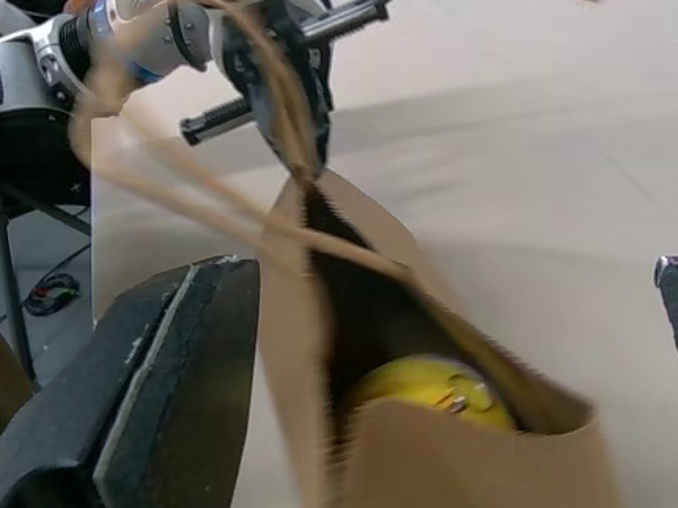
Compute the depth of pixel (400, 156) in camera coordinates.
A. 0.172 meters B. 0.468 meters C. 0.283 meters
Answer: B
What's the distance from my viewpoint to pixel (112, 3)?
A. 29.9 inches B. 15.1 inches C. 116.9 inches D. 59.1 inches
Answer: B
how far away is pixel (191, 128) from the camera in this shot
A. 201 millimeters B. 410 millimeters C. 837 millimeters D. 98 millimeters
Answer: B
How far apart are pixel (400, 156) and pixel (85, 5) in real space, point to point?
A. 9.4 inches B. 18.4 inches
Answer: A
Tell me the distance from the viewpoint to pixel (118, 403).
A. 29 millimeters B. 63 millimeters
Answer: B
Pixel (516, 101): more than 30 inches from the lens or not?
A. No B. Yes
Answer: A
